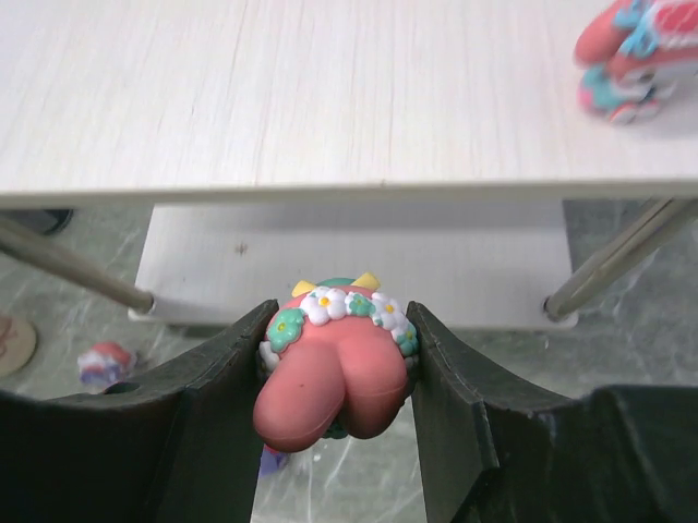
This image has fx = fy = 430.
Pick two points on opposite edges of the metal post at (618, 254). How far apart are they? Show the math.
Actual size ≈ 2.2 cm
Endpoints: (609, 242), (630, 268)
Size in the image = √((630 - 609)² + (268 - 242)²) = 33 px
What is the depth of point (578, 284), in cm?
35.8
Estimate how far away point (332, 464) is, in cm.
47.3
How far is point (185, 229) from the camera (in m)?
0.535
